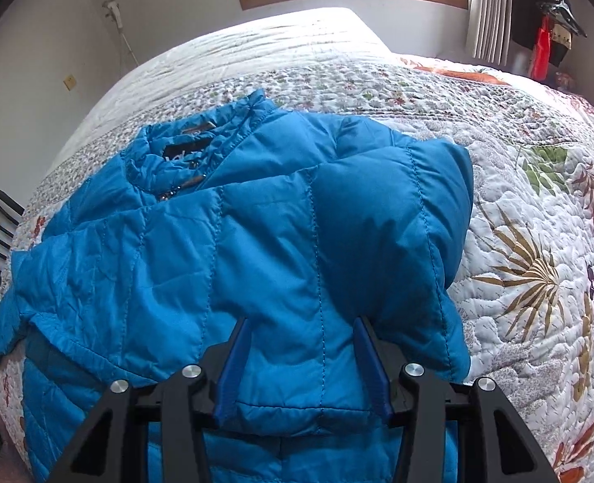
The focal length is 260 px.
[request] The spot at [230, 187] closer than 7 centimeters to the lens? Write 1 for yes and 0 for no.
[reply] 0
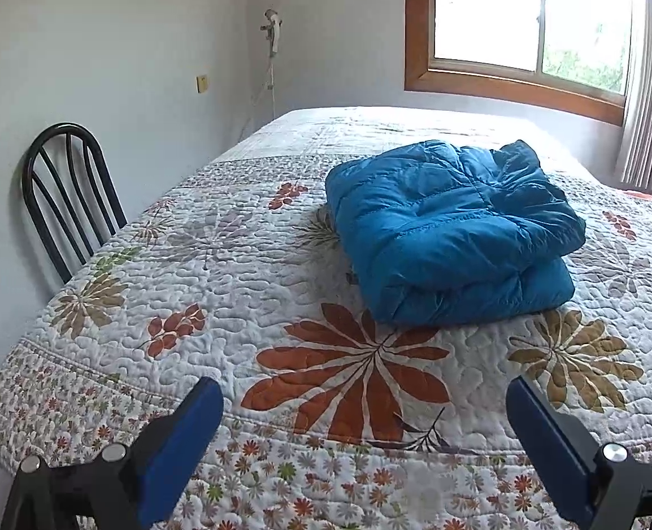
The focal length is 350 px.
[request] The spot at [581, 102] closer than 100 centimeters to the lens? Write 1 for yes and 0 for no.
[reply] 0
